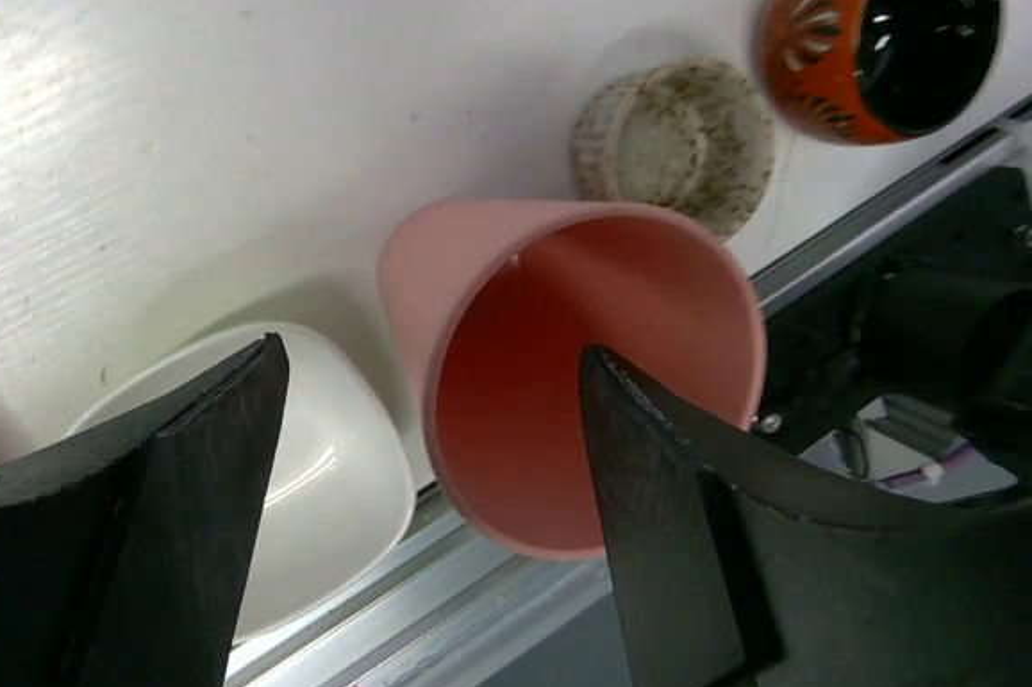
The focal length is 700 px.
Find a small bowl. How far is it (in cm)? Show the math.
Position in the image: (677, 134)
Edge pixels: (586, 110), (772, 164)
Apparent size = √((772 − 586)² + (164 − 110)²) = 194 px
Physical size ≈ 7.4 cm
Depth = focal length × physical size / apparent size = 700 × 7.4 / 194 = 26.7 cm
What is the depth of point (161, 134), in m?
0.239
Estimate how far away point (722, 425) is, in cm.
9.7
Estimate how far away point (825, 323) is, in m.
0.329
